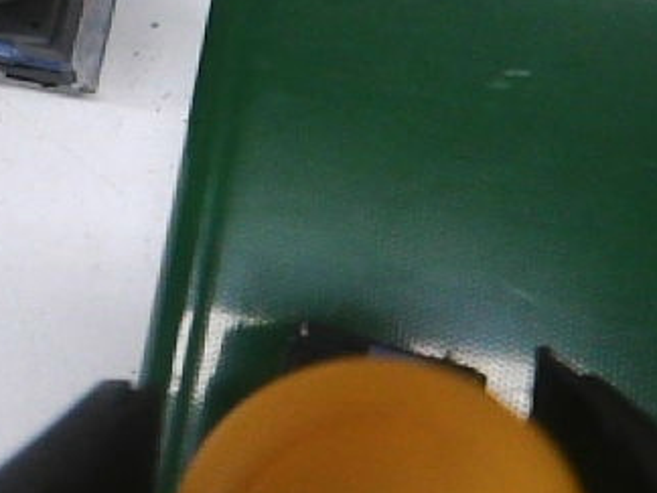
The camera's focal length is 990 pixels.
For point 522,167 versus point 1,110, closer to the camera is point 522,167.
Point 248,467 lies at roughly 4 inches from the camera.
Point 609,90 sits 7 inches from the camera.
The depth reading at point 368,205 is 7 inches.
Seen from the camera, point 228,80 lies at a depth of 7 inches.
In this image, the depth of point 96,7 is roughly 9 inches.
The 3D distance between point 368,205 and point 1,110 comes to 5 inches.
